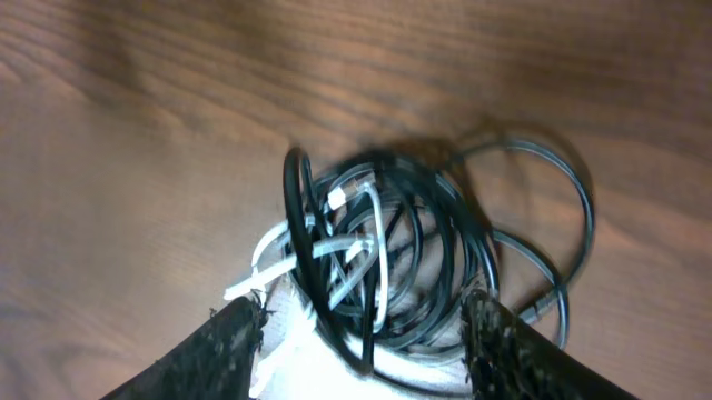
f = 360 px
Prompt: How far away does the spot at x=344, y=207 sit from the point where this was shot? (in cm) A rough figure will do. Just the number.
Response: 21

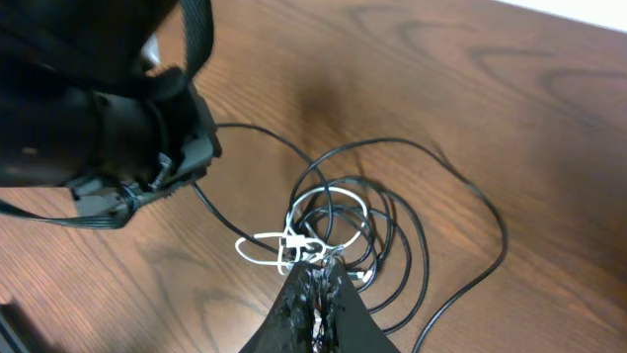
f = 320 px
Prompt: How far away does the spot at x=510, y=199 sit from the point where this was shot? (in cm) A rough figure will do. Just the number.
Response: 36

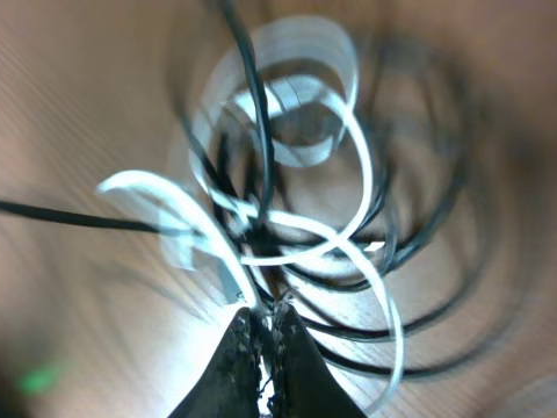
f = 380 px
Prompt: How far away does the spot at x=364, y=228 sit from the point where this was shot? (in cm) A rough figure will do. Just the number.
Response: 21

